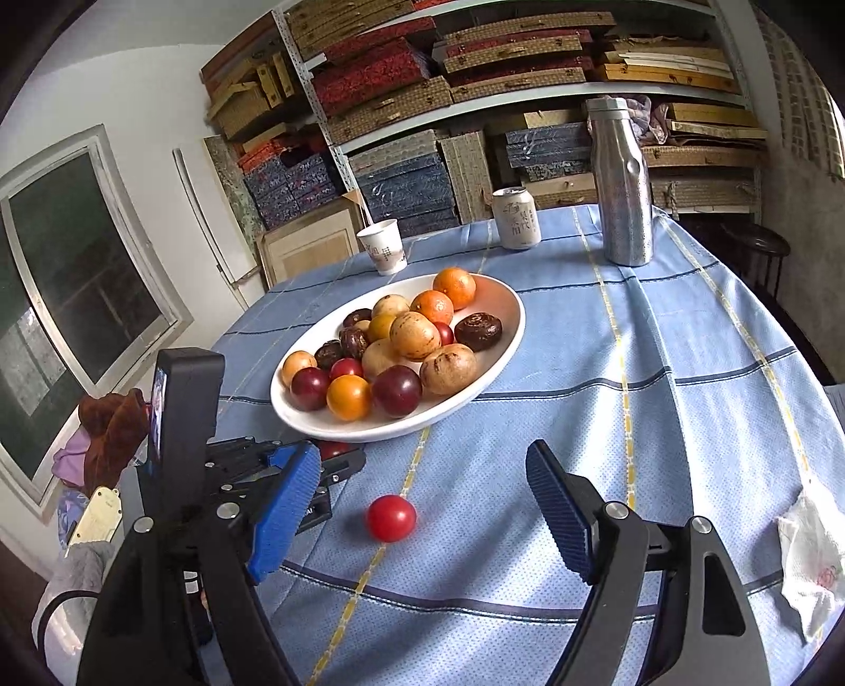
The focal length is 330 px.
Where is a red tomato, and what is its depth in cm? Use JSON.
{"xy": [391, 517], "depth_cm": 17.6}
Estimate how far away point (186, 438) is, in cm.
11.8
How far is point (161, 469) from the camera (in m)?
0.11
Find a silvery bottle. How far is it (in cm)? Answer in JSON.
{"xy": [620, 170], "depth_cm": 27.4}
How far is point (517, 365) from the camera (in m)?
0.28
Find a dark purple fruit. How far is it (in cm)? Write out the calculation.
Position in the image: (397, 389)
Opposite edges: (380, 408), (415, 373)
Span in the image = √((415 − 380)² + (408 − 373)²) = 49 px
True span ≈ 3.7 cm
Distance from the camera = focal length × true span ÷ span in the image = 330 × 3.7 ÷ 49 = 24.9 cm
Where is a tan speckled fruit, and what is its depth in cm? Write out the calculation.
Position in the image: (415, 336)
Opposite edges: (395, 350), (430, 321)
Span in the image = √((430 − 395)² + (350 − 321)²) = 45 px
True span ≈ 3.7 cm
Distance from the camera = focal length × true span ÷ span in the image = 330 × 3.7 ÷ 45 = 27.1 cm
